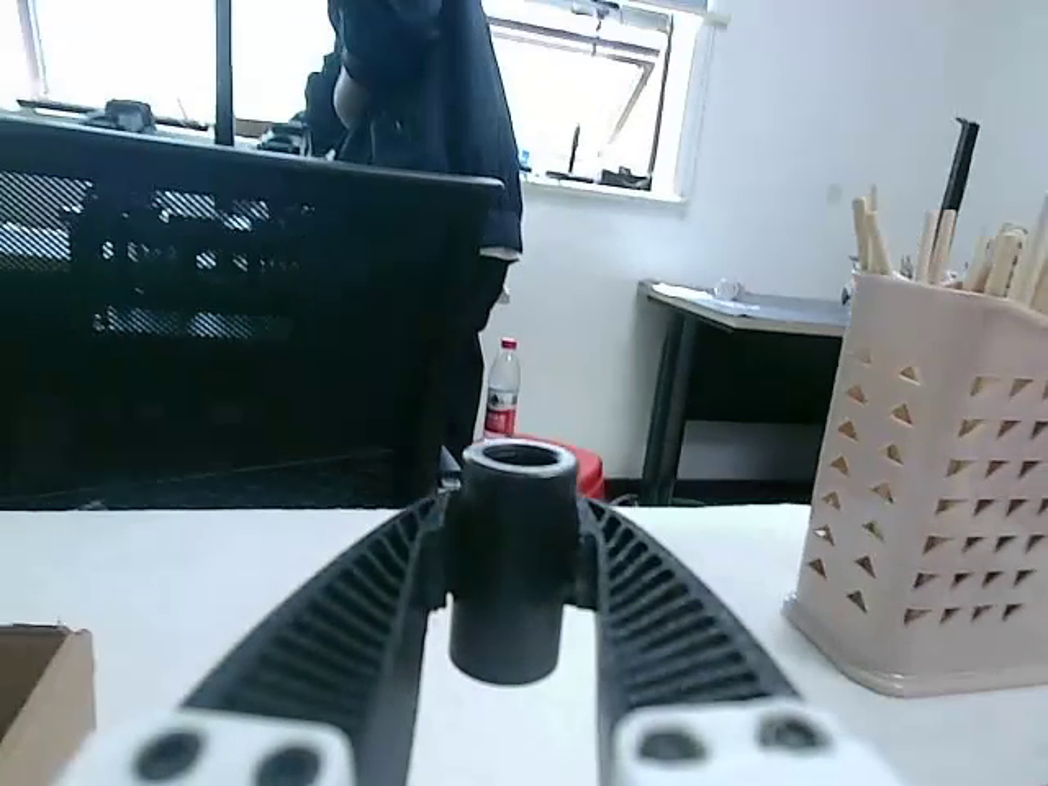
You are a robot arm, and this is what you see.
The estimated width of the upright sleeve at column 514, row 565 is 0.8 inches.
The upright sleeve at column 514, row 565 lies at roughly 4.6 inches from the camera.
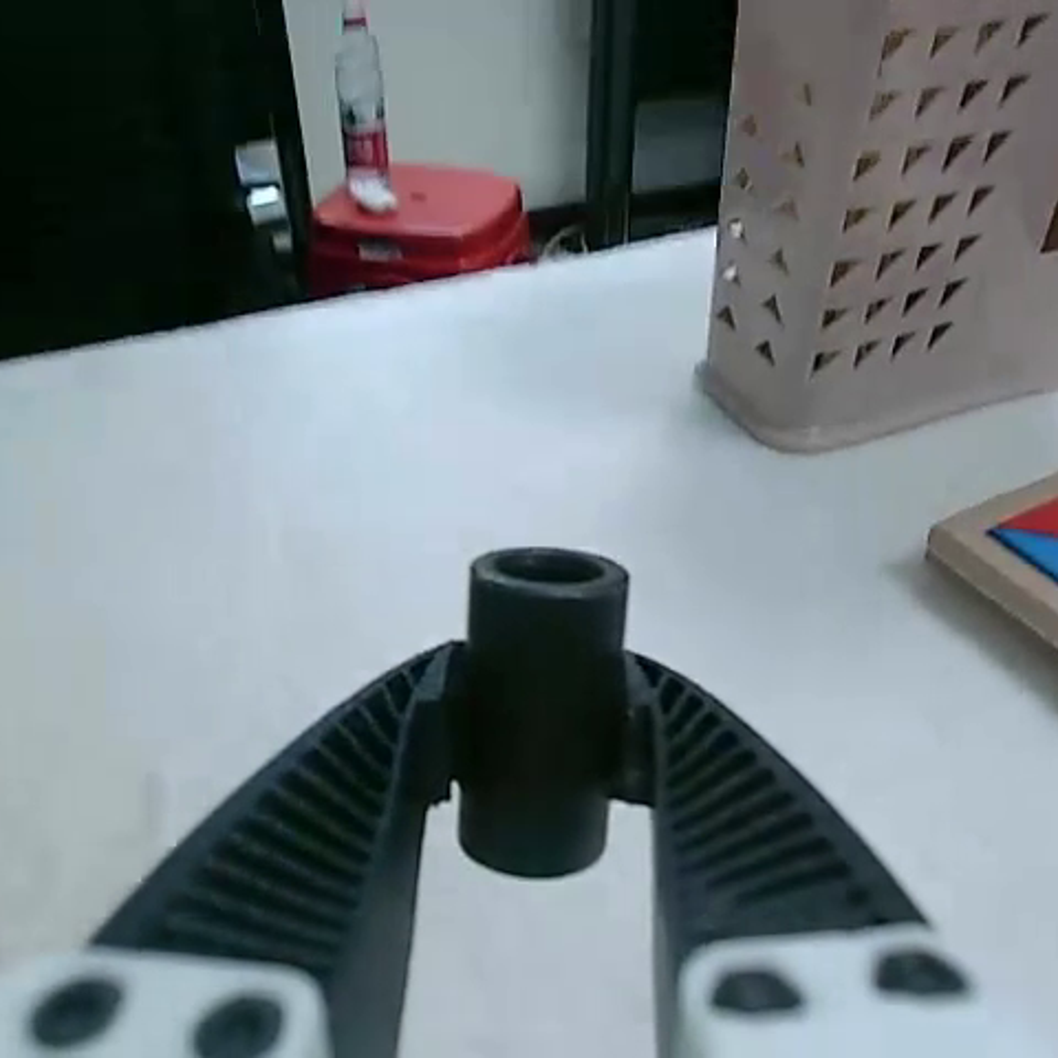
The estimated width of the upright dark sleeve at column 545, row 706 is 0.8 inches.
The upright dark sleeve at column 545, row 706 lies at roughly 4.7 inches from the camera.
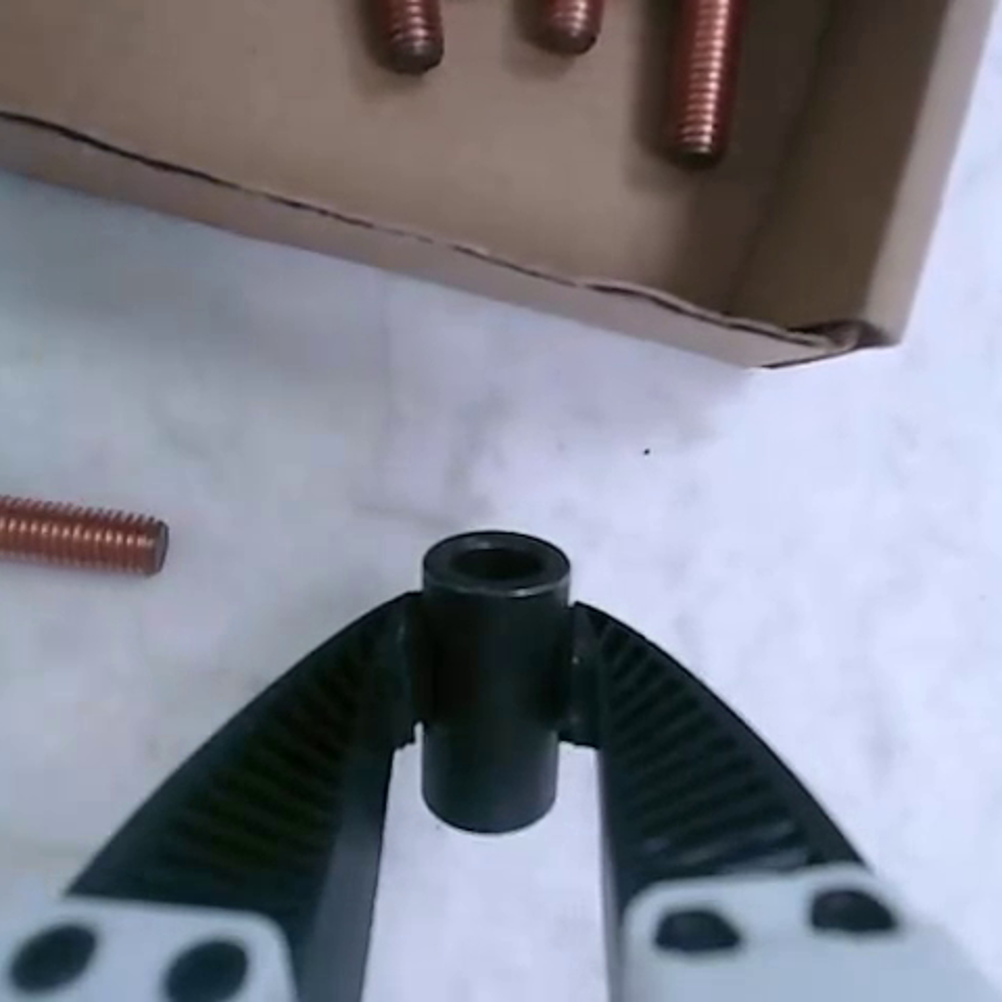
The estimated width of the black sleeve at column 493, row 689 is 0.8 inches.
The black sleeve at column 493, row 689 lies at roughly 4.9 inches from the camera.
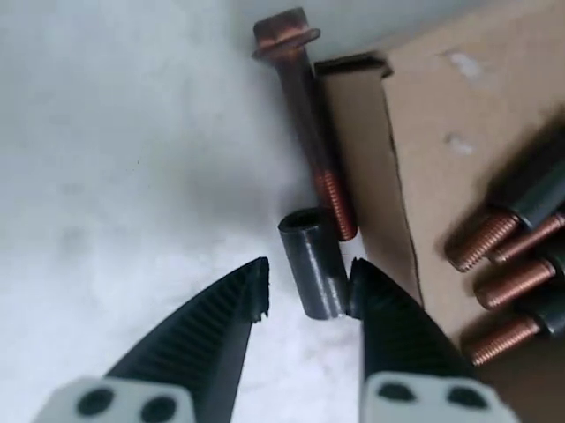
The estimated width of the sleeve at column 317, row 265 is 0.7 inches.
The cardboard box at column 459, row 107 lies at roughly 5.5 inches from the camera.
